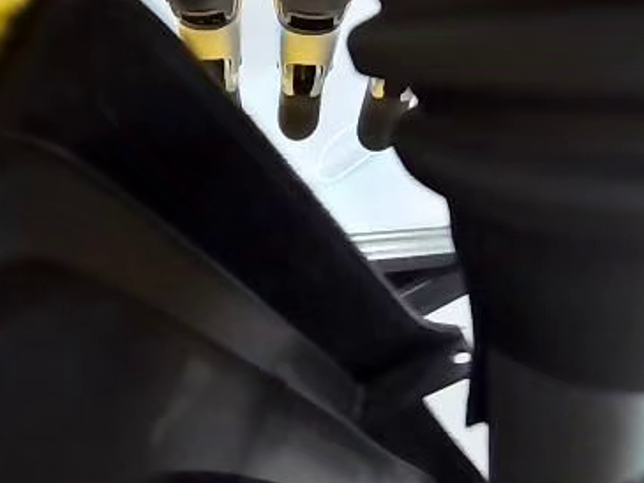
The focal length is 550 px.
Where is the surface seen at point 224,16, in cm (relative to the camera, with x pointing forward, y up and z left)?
(12.9, 5.3, 2.3)

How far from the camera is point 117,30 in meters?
0.080

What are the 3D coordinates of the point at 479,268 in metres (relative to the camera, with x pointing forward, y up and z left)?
(0.084, -0.004, -0.022)

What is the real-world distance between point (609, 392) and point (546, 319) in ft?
0.037

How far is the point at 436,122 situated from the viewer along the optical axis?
73mm

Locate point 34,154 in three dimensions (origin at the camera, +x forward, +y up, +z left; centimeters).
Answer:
(7.7, 1.3, 4.2)

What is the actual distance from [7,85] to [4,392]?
0.141 feet

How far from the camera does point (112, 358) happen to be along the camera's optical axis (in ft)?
0.246

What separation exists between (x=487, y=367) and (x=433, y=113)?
4.3 cm

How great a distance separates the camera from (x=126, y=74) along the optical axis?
0.269 ft

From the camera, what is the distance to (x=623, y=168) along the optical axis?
56mm

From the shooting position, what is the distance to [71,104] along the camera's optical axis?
0.260 ft

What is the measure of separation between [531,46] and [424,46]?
0.013 m

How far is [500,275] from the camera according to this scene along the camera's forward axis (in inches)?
3.21

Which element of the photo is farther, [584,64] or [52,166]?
[52,166]

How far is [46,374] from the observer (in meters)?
0.066

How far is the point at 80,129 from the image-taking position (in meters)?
0.081

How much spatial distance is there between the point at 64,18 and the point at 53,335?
1.80 inches

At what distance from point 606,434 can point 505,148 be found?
36mm

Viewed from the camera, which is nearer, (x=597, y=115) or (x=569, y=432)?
(x=597, y=115)

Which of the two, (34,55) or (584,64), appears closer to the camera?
(584,64)
